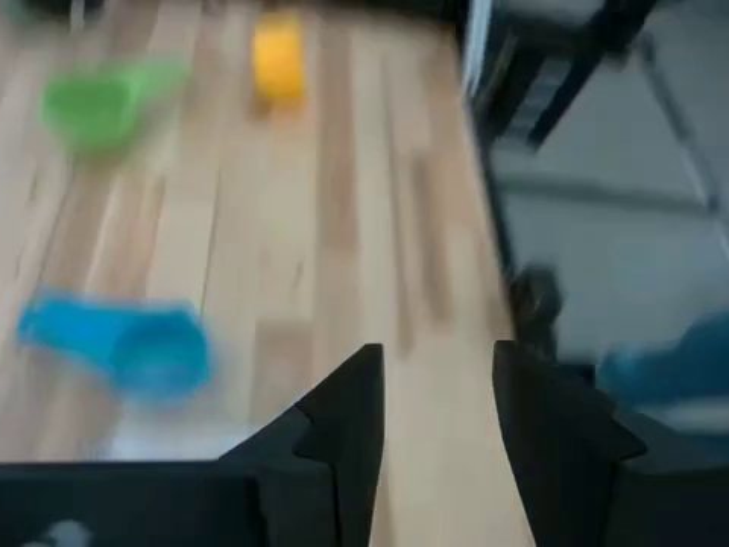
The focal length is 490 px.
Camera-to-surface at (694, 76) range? 2471mm
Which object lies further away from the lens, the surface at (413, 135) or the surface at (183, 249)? the surface at (413, 135)
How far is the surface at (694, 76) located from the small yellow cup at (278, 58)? 2806mm
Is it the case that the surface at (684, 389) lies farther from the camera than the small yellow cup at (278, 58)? yes
